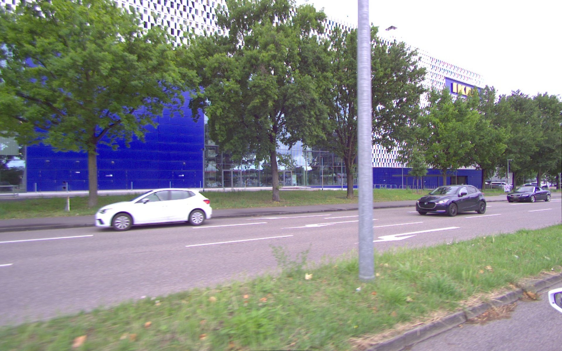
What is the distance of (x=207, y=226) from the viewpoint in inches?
387

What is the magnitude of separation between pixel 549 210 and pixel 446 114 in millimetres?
27843

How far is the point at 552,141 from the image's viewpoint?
49.6m

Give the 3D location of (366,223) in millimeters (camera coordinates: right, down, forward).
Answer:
(1062, 566, 3694)

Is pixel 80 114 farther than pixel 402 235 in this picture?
Yes

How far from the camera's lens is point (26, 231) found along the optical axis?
955cm

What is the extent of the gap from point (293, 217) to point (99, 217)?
338 inches

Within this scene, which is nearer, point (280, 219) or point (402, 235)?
point (402, 235)

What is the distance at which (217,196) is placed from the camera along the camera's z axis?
11680 millimetres

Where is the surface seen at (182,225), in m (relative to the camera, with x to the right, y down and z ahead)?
(-3.65, 1.66, 10.43)

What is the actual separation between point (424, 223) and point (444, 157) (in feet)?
131

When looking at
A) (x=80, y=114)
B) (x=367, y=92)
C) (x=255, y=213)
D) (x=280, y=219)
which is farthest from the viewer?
(x=80, y=114)

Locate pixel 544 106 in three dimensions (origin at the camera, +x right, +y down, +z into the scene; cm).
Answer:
(5056, -1314, 5573)

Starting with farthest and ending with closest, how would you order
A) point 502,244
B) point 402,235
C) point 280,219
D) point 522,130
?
point 522,130
point 280,219
point 402,235
point 502,244

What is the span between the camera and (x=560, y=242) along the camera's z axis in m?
5.41

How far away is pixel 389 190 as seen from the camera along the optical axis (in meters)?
30.8

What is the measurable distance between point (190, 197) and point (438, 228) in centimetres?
862

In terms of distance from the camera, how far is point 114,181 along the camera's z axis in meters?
30.7

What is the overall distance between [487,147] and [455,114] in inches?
279

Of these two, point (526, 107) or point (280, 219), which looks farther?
point (526, 107)

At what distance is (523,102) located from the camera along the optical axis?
5042 cm

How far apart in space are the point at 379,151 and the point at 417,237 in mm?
48047

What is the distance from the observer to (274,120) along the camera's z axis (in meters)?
21.5
